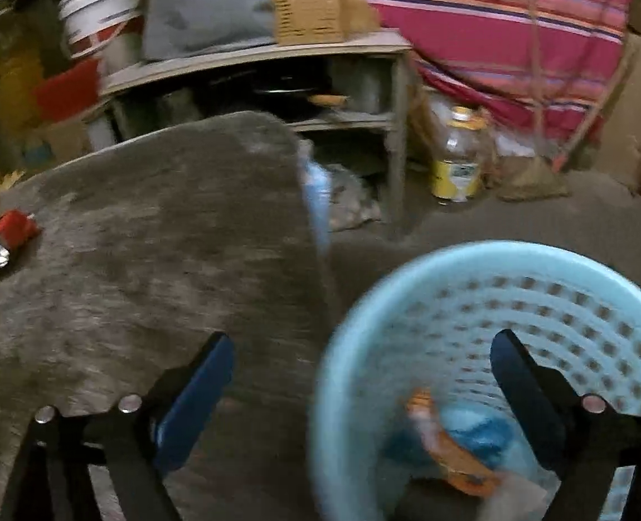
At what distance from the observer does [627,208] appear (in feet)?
3.179

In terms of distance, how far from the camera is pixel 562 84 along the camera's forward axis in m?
0.943

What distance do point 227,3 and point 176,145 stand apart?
0.499 meters

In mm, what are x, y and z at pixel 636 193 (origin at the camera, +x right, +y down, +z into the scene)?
(1392, -274, 1014)

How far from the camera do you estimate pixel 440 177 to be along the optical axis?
3.295 ft

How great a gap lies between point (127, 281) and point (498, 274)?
0.926ft

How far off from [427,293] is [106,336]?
225 millimetres

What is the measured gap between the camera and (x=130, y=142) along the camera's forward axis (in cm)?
45.4

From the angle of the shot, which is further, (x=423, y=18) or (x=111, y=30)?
(x=423, y=18)

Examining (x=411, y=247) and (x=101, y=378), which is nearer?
(x=101, y=378)

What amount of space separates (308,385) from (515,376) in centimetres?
11.5

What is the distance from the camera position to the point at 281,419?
15.8 centimetres

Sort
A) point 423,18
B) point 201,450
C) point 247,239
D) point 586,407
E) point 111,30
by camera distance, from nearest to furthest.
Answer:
point 586,407, point 201,450, point 247,239, point 111,30, point 423,18

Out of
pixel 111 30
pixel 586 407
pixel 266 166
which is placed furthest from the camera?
pixel 111 30

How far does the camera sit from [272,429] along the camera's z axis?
15.4 cm

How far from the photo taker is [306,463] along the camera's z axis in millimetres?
141

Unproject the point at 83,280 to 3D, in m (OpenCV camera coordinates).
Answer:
(-0.212, 0.021, 0.252)

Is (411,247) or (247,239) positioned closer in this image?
(247,239)

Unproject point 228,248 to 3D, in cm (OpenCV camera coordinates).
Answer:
(-7.0, -0.8, 25.2)

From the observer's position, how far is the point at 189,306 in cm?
21.7

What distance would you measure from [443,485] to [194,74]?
3.348 ft

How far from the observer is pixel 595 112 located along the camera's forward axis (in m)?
0.957

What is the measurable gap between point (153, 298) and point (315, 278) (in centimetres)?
12.2
